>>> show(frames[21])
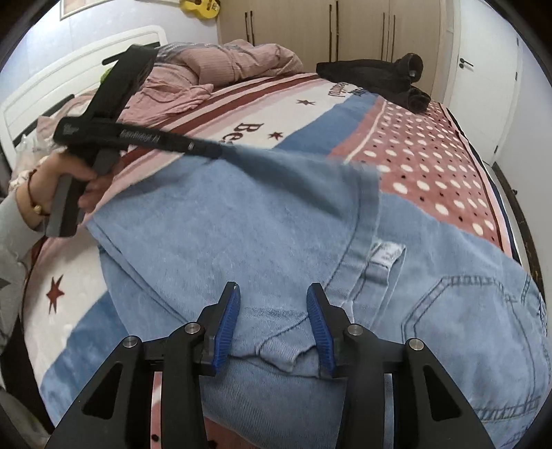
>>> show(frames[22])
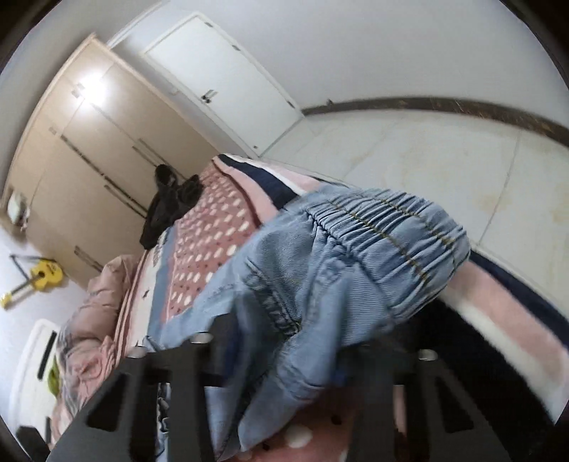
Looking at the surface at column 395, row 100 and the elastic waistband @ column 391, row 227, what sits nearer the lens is the elastic waistband @ column 391, row 227.
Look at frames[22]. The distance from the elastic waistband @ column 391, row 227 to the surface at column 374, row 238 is 0.4 inches.
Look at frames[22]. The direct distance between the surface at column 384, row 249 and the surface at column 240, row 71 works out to 105.7 inches.
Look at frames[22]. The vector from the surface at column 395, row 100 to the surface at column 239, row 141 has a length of 67.6 inches.
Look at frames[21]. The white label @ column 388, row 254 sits 4.7 inches from the camera.
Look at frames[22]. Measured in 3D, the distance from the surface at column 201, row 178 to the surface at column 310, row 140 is 48.4 inches.
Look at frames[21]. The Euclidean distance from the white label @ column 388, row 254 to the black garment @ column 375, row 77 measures 30.0 inches.
